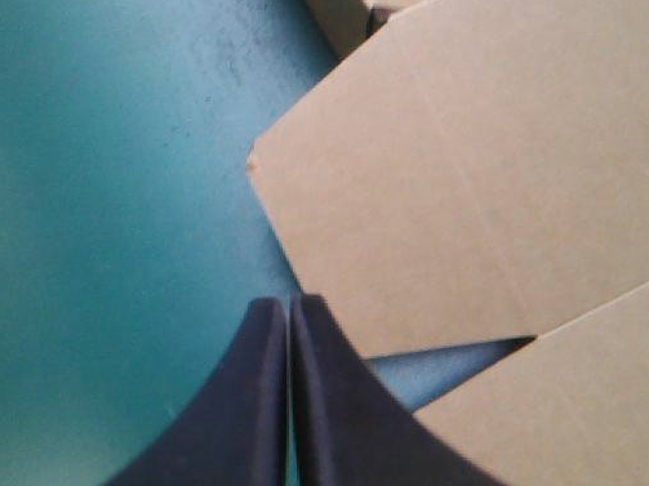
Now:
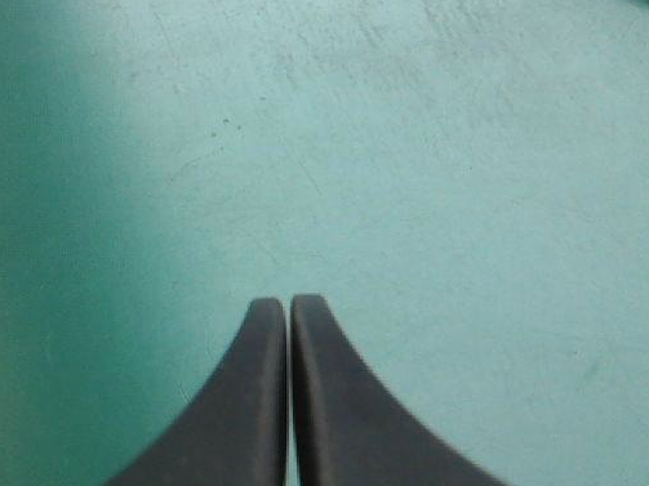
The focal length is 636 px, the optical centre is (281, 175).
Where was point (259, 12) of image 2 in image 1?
out of view
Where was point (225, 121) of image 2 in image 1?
[175, 130]
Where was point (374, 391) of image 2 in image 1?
on the gripper
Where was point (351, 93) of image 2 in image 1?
[294, 84]
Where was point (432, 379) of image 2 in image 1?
hidden
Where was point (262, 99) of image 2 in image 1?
[208, 101]
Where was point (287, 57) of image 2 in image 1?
[228, 44]
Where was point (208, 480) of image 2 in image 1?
on the gripper
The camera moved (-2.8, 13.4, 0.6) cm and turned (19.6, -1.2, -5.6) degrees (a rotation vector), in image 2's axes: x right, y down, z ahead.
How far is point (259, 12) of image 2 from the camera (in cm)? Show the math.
Same point in image 1: out of view, so can't triangulate
Depth ~ 44.4 cm
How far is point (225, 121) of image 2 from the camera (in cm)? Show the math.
Same point in image 1: (175, 130)
Lens distortion: small
Without the rotation = (175, 130) rotated by (-19.6, 1.2, 5.6) degrees = (180, 341)
Disparity in y = 341 - 121 = 220 px
Pixels from centre = 341 - 175 = 166 px
Depth = (focal length * move down - pixels from centre * move ahead) / disparity = (636 * 13.4 - 166 * 0.6) / 220 = (8522.4 - 99.6) / 220 = 8422.8 / 220 = 38.3 cm
